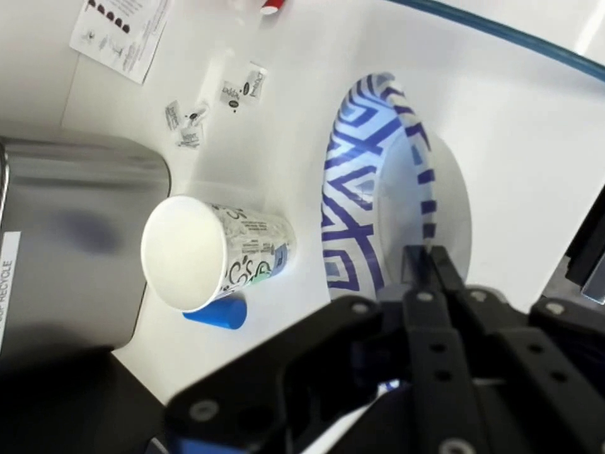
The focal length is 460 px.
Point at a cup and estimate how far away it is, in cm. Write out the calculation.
Location: (188, 253)
Endpoints: (141, 243), (275, 274)
Apparent size = √((275 − 141)² + (274 − 243)²) = 138 px
Physical size ≈ 11.1 cm
Depth = focal length × physical size ÷ apparent size = 460 × 11.1 ÷ 138 = 37.0 cm
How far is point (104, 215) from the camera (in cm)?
43.4
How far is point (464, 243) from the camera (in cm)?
18.2
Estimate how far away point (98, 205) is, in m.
0.425
